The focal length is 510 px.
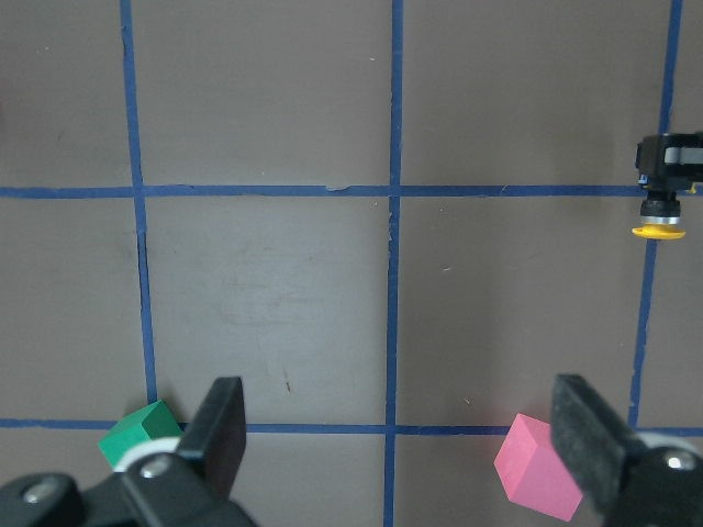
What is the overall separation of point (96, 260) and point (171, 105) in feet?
0.538

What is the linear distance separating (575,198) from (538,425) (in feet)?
0.714

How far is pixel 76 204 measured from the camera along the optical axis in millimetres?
478

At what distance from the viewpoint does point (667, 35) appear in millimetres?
441

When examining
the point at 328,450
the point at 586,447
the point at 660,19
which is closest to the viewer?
the point at 586,447

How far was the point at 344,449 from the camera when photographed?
517 millimetres

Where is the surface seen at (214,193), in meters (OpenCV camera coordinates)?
(-0.135, -0.063, 0.474)

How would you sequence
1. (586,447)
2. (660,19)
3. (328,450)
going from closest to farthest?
(586,447) < (660,19) < (328,450)

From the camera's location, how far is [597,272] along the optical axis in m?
0.479

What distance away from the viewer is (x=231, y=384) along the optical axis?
0.136m

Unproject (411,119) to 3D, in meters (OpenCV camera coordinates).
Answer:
(0.045, -0.127, 0.458)

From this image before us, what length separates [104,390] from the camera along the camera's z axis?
1.679 feet

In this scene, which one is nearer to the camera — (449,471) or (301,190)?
(301,190)

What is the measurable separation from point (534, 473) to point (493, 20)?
1.300ft

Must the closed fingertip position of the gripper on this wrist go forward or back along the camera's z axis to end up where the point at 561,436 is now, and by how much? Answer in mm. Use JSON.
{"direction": "back", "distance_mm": 22}

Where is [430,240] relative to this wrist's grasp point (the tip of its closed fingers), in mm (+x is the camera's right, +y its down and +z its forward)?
(53, -58, 318)

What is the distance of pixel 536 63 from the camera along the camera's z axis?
44.7 centimetres

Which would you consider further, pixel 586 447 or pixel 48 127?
pixel 48 127

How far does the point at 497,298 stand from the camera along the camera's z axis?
486 mm

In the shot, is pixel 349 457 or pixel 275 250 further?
pixel 349 457

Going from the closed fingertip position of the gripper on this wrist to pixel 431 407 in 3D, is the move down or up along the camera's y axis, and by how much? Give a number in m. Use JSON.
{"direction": "down", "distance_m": 0.106}

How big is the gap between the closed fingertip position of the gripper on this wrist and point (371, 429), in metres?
0.376

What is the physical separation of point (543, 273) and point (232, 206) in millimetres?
296

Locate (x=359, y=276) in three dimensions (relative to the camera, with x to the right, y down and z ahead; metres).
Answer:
(-0.001, 0.014, 0.485)

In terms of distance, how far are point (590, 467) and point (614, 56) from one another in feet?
1.413

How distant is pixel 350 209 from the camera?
1.554 ft

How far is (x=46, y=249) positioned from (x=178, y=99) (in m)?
0.193
